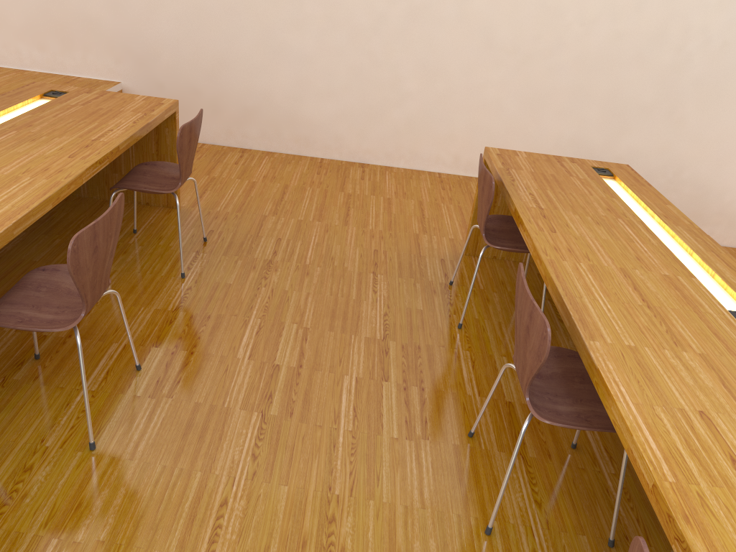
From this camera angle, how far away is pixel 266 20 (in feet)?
14.3

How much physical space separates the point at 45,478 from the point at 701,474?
1.68m

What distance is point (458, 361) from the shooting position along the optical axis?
2.59 m

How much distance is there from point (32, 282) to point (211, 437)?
29.5 inches

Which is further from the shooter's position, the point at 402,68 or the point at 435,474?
the point at 402,68

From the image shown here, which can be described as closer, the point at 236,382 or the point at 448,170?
the point at 236,382

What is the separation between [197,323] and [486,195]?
1.30 m

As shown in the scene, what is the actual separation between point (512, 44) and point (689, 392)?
3.45 meters

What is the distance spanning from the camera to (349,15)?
14.2 feet

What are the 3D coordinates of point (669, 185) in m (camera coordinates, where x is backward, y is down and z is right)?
(-4.84, -0.68, 2.29)

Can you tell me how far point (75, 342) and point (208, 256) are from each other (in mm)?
878

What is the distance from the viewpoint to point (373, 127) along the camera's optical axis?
4.68 metres

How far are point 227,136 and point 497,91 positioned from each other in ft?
6.55

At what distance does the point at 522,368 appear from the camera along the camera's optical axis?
177cm

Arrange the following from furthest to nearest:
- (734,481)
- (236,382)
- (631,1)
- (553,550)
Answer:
(631,1)
(236,382)
(553,550)
(734,481)

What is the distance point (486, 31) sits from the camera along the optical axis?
436cm

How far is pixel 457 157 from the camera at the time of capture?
4.77 metres

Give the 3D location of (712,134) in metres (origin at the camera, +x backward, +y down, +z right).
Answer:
(-4.65, -1.03, 2.52)

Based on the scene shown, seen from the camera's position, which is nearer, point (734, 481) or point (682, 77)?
point (734, 481)

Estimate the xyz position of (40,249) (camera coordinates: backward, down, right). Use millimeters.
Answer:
(-2998, -123, -1540)

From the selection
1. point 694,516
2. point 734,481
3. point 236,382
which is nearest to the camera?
point 694,516

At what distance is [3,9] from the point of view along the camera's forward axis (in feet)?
14.3

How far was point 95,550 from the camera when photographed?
1.63m
